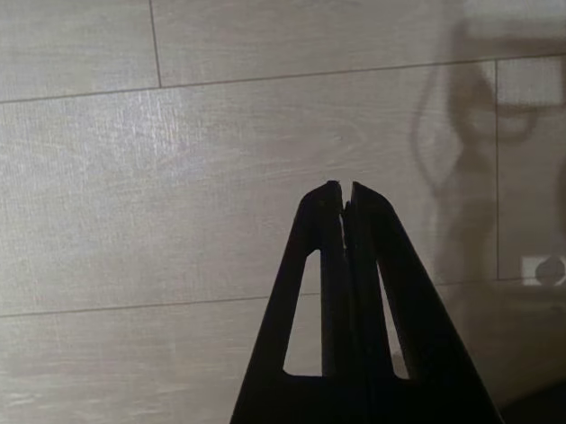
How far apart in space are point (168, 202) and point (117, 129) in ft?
0.254

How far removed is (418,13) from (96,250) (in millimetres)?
352

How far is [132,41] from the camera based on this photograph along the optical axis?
0.503 m

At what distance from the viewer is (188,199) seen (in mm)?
527

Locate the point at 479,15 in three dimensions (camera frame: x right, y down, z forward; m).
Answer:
(0.164, -0.164, 0.488)

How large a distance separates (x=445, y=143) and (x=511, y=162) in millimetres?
61

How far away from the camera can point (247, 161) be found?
0.519m

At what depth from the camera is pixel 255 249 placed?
21.02 inches

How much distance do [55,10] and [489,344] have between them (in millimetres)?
489

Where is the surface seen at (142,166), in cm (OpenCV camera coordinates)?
(-12.4, -4.1, 52.3)

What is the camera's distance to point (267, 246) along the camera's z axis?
53.3cm

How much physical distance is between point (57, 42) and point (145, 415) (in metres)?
0.356

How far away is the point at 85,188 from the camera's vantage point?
529 mm

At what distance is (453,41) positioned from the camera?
49.3cm

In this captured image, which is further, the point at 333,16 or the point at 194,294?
the point at 194,294

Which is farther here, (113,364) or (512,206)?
(113,364)

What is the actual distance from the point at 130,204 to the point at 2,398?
0.240 meters

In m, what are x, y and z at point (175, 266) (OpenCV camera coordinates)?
(-0.098, 0.050, 0.540)

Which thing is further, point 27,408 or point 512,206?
point 27,408

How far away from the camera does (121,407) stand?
0.570 m

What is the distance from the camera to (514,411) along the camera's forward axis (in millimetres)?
549
